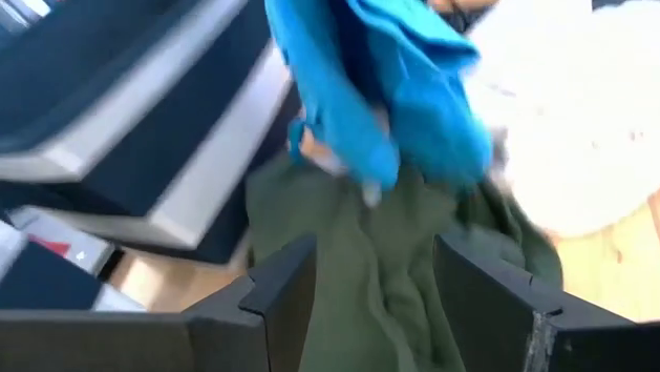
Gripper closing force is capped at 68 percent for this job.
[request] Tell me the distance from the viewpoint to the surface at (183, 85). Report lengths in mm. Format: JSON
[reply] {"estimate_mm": 279}
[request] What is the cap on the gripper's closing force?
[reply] The closing force is capped at 68 percent.
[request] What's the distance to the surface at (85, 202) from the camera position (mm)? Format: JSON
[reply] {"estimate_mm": 264}
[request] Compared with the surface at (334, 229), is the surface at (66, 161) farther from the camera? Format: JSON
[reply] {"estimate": false}
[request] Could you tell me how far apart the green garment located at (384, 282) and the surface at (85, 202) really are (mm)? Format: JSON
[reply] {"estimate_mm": 237}
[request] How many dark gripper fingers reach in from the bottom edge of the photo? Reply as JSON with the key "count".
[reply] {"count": 2}
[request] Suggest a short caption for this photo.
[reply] Robot gripper over crumpled fabrics
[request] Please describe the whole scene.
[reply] A dark gripper points towards a crumpled dark green cloth, with a bright blue cloth above it. Blurry dark and white striped shapes fill the left side, and something white lies at the upper right. Parts of a light, wood-coloured surface show underneath.
